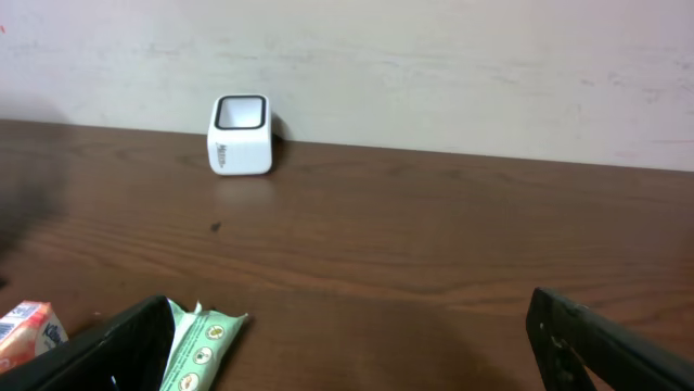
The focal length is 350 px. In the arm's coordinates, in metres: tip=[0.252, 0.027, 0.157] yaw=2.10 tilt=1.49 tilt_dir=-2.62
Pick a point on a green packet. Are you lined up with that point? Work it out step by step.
Green packet: at (206, 331)
Where the gripper would land if lowered vertically: below the picture
Offset right in the picture ≈ -0.099 m
Offset up in the picture ≈ 0.108 m
Picture right, in the arm's axes = (cos(yaw), sin(yaw)) = (cos(2.10), sin(2.10)) = (-0.505, 0.863)
Picture up, in the arm's axes = (-sin(yaw), cos(yaw)) = (-0.863, -0.505)
Move = offset right × picture right + offset up × picture up = -0.099 × (-0.505, 0.863) + 0.108 × (-0.863, -0.505) = (-0.043, -0.140) m
Goal = tip + move = (0.252, 0.027) + (-0.043, -0.140) = (0.209, -0.113) m
Distance to move = √((-0.043)² + (-0.140)²) = 0.146 m
Lined up (within 0.02 m)? 0.146 ≥ 0.02, so no
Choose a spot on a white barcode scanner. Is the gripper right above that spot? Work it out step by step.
White barcode scanner: at (240, 135)
Where the gripper would land if lowered vertically: below the picture
Offset right in the picture ≈ -0.145 m
Offset up in the picture ≈ 0.399 m
Picture right, in the arm's axes = (cos(yaw), sin(yaw)) = (cos(2.10), sin(2.10)) = (-0.505, 0.863)
Picture up, in the arm's axes = (-sin(yaw), cos(yaw)) = (-0.863, -0.505)
Move = offset right × picture right + offset up × picture up = -0.145 × (-0.505, 0.863) + 0.399 × (-0.863, -0.505) = (-0.271, -0.327) m
Goal = tip + move = (0.252, 0.027) + (-0.271, -0.327) = (-0.019, -0.300) m
Distance to move = √((-0.271)² + (-0.327)²) = 0.425 m
Lined up (within 0.02 m)? 0.425 ≥ 0.02, so no
